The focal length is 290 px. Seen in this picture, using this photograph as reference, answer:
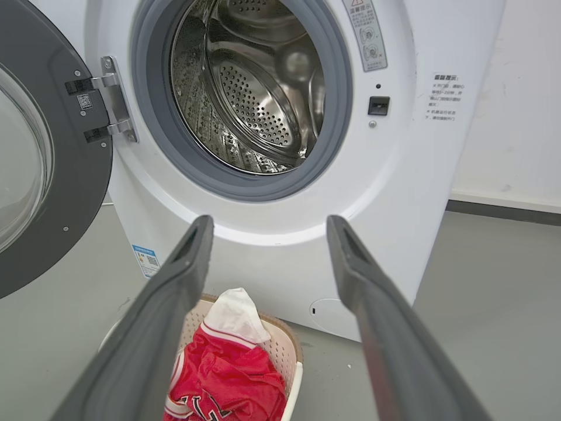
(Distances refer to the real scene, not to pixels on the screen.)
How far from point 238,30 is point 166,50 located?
1.088 feet

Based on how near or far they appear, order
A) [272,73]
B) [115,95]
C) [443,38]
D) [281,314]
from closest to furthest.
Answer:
[443,38] → [115,95] → [281,314] → [272,73]

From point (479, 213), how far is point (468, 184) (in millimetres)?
115

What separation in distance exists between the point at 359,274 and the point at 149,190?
0.545 meters

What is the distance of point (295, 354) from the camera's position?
1.479 feet

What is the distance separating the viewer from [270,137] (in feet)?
2.747

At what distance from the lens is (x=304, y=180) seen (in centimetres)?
44.2

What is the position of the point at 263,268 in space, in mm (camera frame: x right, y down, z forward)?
(-35, 112, 560)

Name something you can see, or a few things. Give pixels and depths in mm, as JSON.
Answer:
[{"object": "hinge", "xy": [111, 99], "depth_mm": 459}]

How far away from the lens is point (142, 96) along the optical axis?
1.504ft

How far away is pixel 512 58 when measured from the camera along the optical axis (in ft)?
2.437

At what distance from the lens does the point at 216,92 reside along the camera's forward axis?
82.0 centimetres

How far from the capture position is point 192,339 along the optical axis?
54.7cm

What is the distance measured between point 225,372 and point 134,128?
444 mm

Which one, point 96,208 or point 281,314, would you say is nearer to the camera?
point 96,208

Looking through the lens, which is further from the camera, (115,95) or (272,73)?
(272,73)

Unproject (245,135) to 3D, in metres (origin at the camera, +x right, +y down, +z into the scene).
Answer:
(-0.107, -0.222, 0.851)

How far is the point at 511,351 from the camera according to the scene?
601 mm
